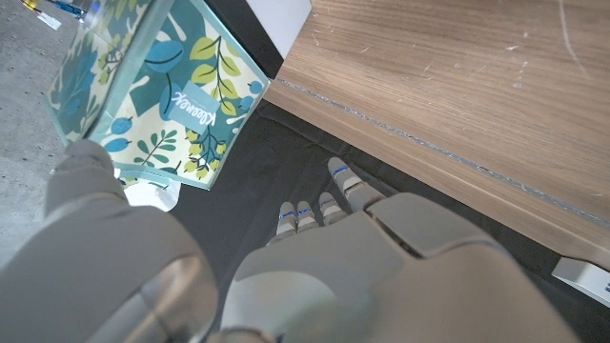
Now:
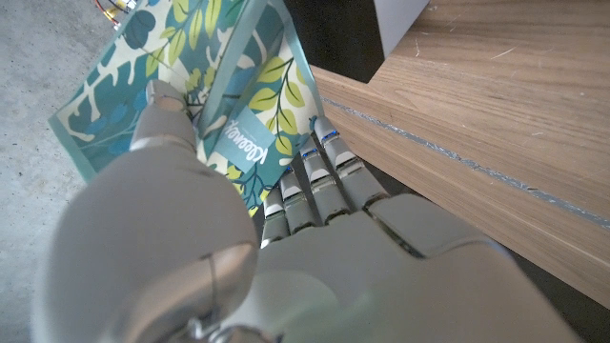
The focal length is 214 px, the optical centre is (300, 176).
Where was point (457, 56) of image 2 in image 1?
[341, 49]
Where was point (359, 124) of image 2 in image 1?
[296, 93]
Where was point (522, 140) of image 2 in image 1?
[394, 105]
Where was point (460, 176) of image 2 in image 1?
[373, 131]
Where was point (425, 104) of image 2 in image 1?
[334, 79]
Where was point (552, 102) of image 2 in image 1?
[398, 82]
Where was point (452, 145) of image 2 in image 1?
[360, 109]
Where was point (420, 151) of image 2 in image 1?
[344, 114]
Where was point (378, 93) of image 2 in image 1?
[302, 70]
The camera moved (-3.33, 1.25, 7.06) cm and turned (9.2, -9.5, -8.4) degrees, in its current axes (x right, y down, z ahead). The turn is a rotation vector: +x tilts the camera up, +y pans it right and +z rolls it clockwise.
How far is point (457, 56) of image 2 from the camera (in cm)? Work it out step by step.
In image 1: (341, 49)
Lens distortion: small, but non-square pixels can throw off triangulation
Depth ≈ 19.5 cm
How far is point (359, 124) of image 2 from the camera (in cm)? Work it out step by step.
In image 1: (296, 93)
Lens distortion: small, but non-square pixels can throw off triangulation
Depth ≈ 48.6 cm
